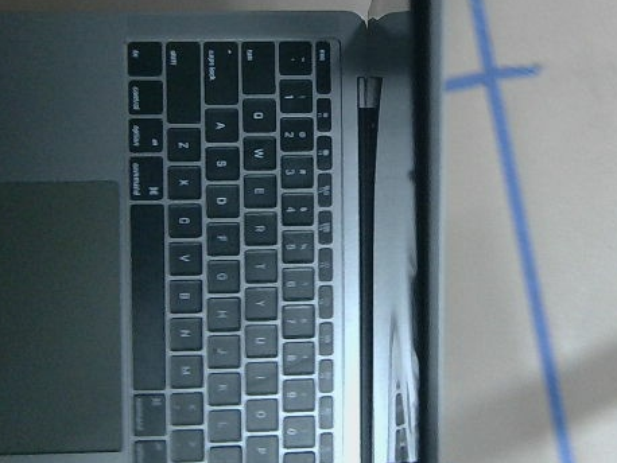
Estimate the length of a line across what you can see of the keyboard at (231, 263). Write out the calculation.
Actual size ≈ 9.2 cm
Endpoints: (131, 264), (339, 262)
Size in the image = sqrt((339 - 131)^2 + (264 - 262)^2) = 208 px
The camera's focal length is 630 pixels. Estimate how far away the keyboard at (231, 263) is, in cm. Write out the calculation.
Distance from the camera = focal length * actual size / size in the image = 630 * 9.2 / 208 = 27.9 cm
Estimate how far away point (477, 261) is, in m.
0.403
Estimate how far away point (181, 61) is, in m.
0.281
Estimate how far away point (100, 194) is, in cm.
27.9
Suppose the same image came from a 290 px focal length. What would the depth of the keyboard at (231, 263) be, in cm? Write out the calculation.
Distance from the camera = focal length * actual size / size in the image = 290 * 9.2 / 208 = 12.8 cm
